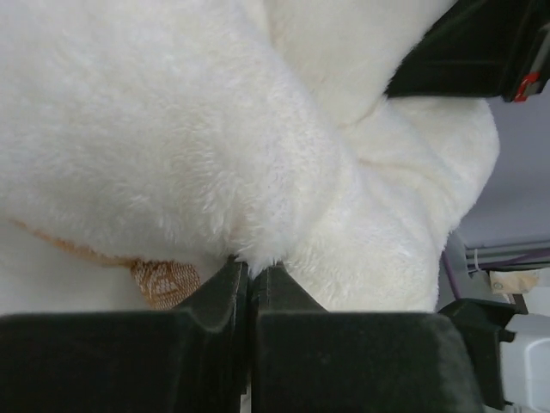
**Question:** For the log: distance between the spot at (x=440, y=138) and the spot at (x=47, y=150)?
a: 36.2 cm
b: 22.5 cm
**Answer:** b

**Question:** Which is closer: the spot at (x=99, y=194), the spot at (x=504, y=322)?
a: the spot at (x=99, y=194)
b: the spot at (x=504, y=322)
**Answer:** a

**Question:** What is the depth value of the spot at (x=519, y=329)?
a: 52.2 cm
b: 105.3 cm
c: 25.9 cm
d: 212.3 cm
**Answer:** c

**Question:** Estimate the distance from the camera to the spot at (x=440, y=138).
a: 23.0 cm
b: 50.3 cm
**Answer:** a

